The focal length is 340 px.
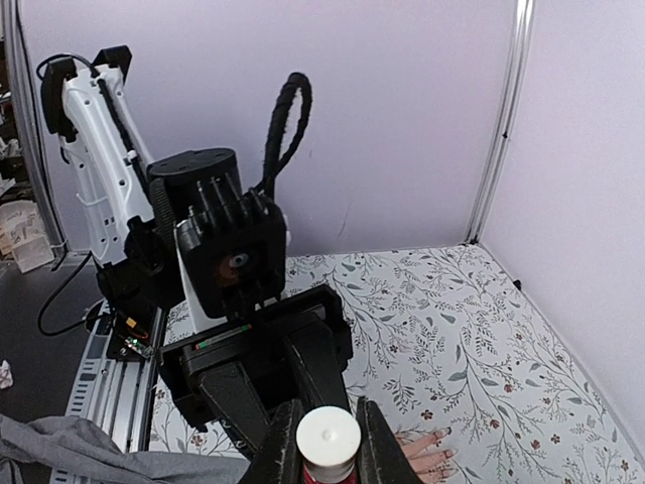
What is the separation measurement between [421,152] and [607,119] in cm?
39.6

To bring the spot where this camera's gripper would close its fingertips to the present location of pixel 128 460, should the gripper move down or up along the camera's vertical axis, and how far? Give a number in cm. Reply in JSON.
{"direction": "down", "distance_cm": 19.3}

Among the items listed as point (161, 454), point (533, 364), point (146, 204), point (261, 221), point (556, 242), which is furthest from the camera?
point (556, 242)

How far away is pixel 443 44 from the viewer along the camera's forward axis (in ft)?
1.910

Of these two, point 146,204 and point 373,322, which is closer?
point 146,204

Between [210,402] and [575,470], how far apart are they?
519 millimetres

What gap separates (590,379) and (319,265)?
1.914 feet

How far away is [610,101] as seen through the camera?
40.9cm

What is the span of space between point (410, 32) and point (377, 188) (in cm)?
33.8

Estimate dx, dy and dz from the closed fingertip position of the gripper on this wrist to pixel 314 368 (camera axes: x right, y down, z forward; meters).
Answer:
(-0.005, 0.002, 0.046)

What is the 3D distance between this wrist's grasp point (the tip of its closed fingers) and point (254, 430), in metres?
0.044

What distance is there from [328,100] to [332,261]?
32.4cm

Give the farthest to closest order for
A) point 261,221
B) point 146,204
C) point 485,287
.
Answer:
1. point 485,287
2. point 146,204
3. point 261,221

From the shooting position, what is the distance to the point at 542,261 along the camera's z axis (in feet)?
2.027

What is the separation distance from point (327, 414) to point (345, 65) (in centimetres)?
62.8

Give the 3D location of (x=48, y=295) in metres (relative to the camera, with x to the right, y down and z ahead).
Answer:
(-0.561, 0.114, 0.539)

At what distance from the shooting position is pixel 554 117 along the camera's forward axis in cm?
54.5

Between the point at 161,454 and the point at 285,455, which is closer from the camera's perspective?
the point at 285,455

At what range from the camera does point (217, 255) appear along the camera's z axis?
10.4cm

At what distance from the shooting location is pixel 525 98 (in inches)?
24.27

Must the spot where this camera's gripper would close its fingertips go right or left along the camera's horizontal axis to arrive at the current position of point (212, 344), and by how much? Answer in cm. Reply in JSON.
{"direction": "left", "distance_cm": 5.4}

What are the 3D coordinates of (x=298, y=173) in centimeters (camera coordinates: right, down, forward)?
(-5.1, -13.4, 69.0)

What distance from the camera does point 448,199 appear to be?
2.586 feet

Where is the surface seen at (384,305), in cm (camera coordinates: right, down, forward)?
(11.0, 11.8, 61.0)

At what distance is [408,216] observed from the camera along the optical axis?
0.795 metres

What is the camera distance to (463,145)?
715mm

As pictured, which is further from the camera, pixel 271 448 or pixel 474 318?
pixel 474 318
